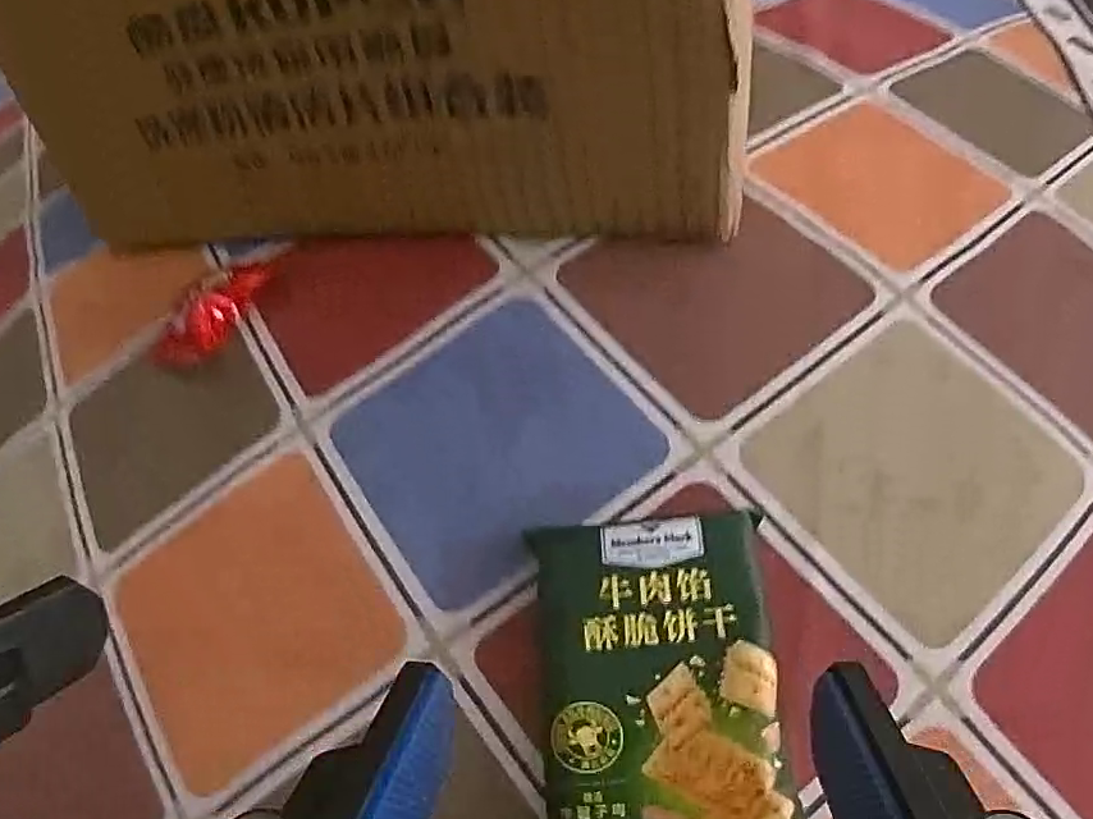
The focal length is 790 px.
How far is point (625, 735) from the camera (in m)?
0.143
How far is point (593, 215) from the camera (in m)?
0.214
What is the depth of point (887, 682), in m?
0.154
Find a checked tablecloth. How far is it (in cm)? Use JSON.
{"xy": [904, 469], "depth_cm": 18.0}
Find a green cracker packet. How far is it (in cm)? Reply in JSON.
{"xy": [670, 737], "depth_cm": 14.2}
